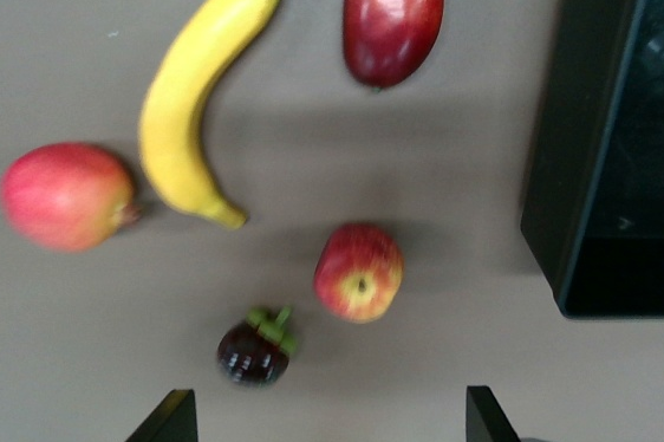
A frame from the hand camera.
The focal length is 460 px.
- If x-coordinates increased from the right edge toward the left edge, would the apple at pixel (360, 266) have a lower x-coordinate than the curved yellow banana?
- yes
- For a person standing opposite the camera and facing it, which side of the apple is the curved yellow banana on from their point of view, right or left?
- right
